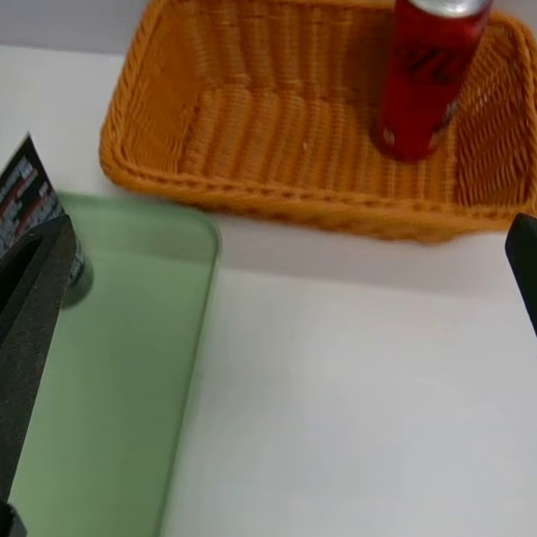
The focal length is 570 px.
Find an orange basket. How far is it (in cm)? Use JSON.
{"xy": [240, 123], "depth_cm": 48.4}
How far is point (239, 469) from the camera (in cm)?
36.7
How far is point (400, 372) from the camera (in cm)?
39.4
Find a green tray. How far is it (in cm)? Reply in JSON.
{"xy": [105, 425], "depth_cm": 38.1}
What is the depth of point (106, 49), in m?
0.54
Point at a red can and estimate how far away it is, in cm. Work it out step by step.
Location: (442, 1)
Endpoints: (391, 45), (469, 66)
Span in pixels = √((469 − 391)² + (66 − 45)²) = 81 px
Real span ≈ 5.1 cm
Depth = focal length × real span / span in pixels = 570 × 5.1 / 81 = 35.9 cm
